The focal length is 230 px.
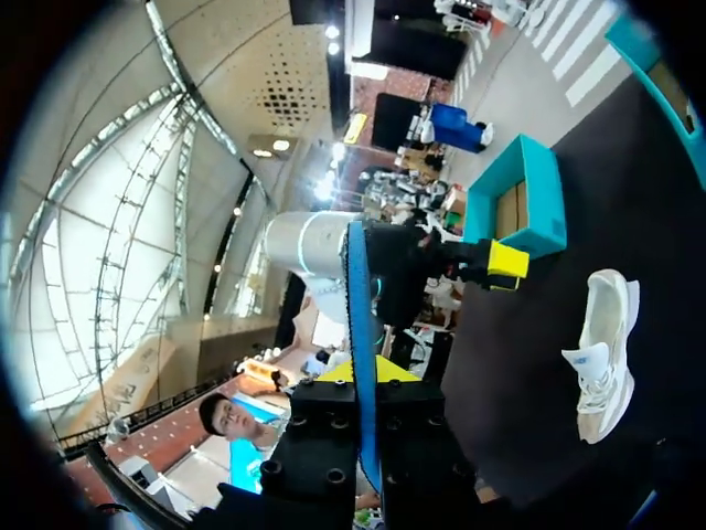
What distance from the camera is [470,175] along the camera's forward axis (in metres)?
3.044

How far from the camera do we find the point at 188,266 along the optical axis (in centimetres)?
402.1

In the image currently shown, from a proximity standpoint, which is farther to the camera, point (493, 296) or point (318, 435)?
point (493, 296)

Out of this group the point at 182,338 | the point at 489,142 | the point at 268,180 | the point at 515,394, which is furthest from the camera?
the point at 268,180

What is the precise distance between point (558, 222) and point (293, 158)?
6924 mm

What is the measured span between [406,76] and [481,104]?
3384 mm

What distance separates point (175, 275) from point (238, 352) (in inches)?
116.31

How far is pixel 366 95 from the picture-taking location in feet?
17.412

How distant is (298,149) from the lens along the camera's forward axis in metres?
5.883

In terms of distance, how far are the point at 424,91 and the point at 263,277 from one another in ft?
23.565

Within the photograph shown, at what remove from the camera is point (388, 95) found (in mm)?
5188

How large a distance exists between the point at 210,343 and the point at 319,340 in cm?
325.8

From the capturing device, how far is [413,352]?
1.432 metres

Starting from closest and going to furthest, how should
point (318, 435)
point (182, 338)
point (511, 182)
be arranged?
point (318, 435) < point (511, 182) < point (182, 338)

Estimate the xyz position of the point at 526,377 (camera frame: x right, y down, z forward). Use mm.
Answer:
(394, 262, 437)

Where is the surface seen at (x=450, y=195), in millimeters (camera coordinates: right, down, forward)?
(1046, -965, 2731)

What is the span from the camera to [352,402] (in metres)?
0.072

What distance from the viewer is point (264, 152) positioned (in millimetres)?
5704

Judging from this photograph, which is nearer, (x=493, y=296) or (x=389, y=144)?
(x=493, y=296)

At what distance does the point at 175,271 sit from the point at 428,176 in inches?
231.66

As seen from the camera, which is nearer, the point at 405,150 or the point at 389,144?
the point at 405,150

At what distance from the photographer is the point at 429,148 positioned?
4792 mm

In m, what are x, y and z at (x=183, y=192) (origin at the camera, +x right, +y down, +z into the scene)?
(-3.913, -1.671, 3.552)
